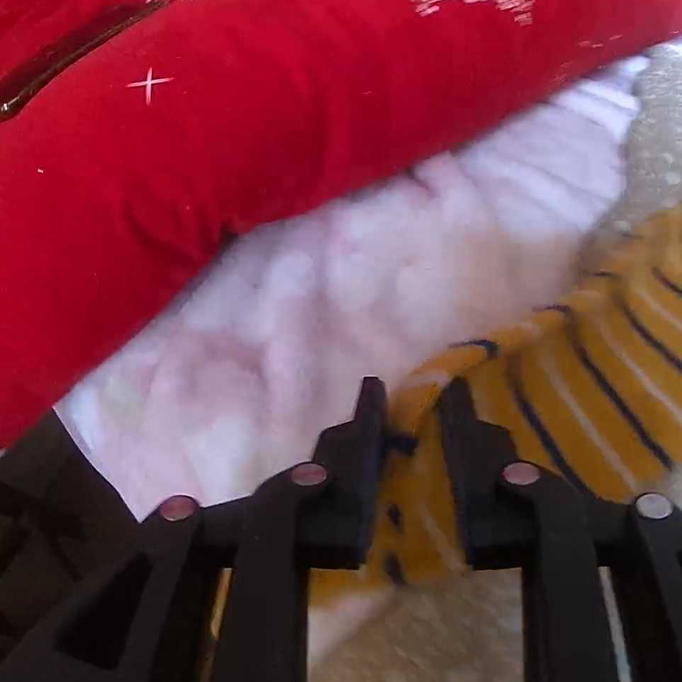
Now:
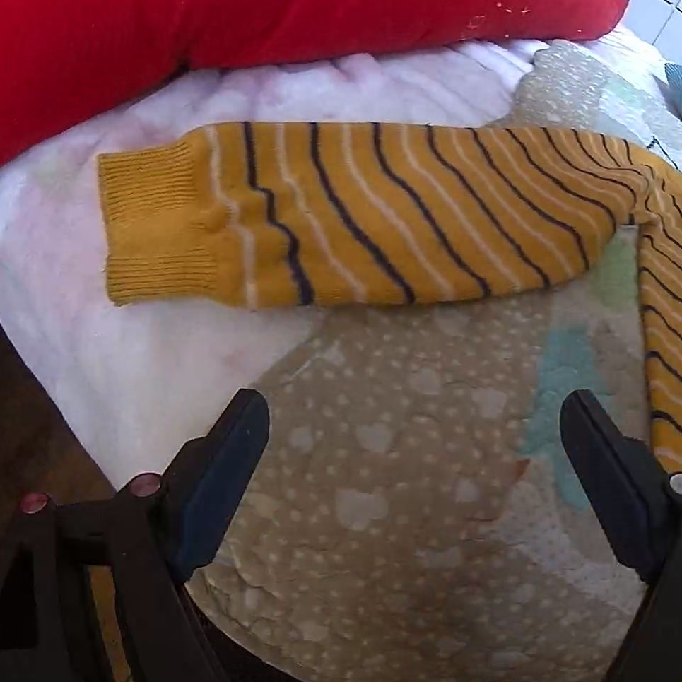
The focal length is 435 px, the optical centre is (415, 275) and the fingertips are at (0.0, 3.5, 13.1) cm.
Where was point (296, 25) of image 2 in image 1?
[348, 153]
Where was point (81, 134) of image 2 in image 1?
[138, 351]
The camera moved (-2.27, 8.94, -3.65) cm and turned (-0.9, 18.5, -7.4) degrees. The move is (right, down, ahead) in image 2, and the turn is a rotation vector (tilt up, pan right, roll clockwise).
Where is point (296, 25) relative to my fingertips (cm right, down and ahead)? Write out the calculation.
Same point in image 1: (348, 153)
Lens distortion: too large to triangulate
Depth by eye ~ 24.5 cm
Right of the camera ~ -7.8 cm
Down from the camera ~ -16.5 cm
Offset = (right, down, depth) - fingertips = (-7.8, -16.5, 24.5) - (0.0, 3.5, 13.1) = (-7.8, -20.0, 11.4) cm
Is that point where the fingertips would close? no
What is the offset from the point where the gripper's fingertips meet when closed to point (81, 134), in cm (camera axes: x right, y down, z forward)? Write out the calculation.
Same point in image 1: (138, 351)
Lens distortion: too large to triangulate
Depth by eye ~ 17.2 cm
Right of the camera ~ -17.8 cm
Down from the camera ~ -7.5 cm
Offset = (right, down, depth) - fingertips = (-17.8, -7.5, 17.2) - (0.0, 3.5, 13.1) = (-17.8, -11.0, 4.1) cm
Is that point where the fingertips would close? no
